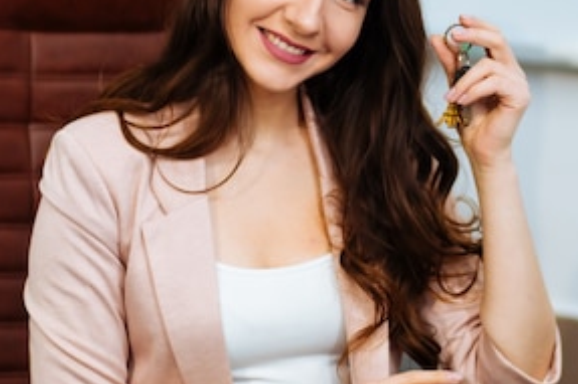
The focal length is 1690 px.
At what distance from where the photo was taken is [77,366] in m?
1.70

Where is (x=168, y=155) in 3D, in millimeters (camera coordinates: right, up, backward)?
(-132, 40, -1843)

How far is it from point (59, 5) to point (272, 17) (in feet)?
1.12

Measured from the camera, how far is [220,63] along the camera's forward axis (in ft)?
6.30

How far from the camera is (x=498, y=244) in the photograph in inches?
72.2

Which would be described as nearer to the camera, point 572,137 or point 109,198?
point 109,198

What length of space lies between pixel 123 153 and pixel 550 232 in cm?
155

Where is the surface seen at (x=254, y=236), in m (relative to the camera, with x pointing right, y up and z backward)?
(-0.04, -0.05, -1.87)

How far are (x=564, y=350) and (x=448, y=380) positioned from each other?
1.53m

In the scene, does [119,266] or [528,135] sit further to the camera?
[528,135]

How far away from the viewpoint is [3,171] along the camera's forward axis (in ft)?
6.66

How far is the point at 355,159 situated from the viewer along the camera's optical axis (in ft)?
6.40

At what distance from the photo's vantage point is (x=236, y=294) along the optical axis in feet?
6.00

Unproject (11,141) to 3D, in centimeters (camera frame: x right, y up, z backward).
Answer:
(-34, 6, -204)

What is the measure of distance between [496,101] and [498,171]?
8 centimetres

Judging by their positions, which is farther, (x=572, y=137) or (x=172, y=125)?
(x=572, y=137)

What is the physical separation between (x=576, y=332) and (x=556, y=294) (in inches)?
3.8

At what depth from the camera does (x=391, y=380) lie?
1.69 meters

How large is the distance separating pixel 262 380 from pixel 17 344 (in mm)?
351

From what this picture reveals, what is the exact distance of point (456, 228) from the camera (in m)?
1.96

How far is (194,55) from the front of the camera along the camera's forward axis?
75.4 inches
